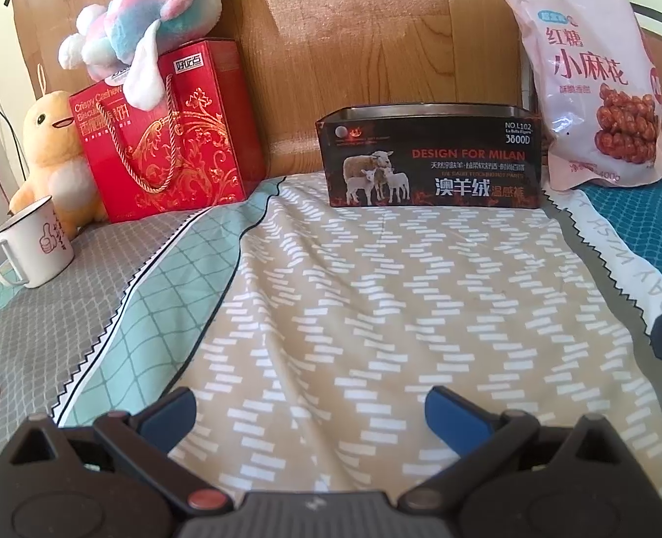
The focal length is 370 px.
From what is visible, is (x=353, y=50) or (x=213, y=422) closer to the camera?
(x=213, y=422)

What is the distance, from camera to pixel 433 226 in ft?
0.92

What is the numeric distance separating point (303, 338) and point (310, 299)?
0.03 metres

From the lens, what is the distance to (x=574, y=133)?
0.29 meters

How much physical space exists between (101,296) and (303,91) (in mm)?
344

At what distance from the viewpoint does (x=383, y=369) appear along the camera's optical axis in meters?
0.17

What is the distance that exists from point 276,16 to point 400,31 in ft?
0.50

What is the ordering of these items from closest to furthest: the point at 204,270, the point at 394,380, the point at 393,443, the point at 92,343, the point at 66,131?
1. the point at 393,443
2. the point at 394,380
3. the point at 92,343
4. the point at 204,270
5. the point at 66,131

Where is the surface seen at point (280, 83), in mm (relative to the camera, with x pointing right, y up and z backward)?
(-62, 244, -431)

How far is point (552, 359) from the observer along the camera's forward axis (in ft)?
0.51

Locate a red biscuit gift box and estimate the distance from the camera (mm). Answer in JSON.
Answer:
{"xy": [169, 140], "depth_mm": 372}

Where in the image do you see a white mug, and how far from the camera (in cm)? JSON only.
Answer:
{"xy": [34, 243], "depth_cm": 31.0}

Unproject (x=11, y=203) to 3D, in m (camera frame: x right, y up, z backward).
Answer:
(-0.440, 0.106, -0.356)

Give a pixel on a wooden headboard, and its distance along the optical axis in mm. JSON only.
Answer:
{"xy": [370, 41], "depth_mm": 385}

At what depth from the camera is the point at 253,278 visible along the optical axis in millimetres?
238

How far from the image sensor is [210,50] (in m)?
0.32

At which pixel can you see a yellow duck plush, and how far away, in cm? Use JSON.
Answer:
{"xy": [49, 159], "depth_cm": 35.9}

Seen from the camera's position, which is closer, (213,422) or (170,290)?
(213,422)

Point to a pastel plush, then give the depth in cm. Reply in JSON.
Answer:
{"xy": [149, 22], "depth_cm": 26.8}

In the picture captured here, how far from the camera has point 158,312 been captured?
0.23 meters

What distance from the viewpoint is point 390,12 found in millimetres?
356

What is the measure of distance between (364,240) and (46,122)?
17.09 inches
